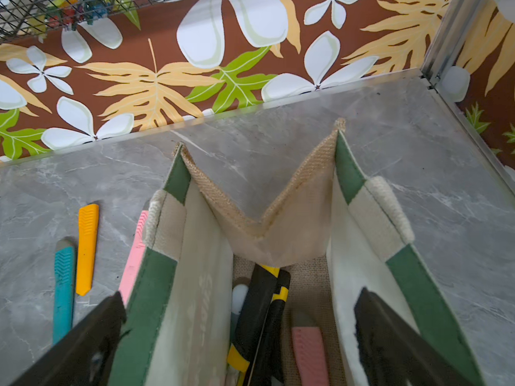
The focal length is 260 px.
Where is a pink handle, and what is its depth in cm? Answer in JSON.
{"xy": [307, 335], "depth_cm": 30.5}
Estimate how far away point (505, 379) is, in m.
0.27
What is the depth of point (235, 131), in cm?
50.8
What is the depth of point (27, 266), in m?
0.44
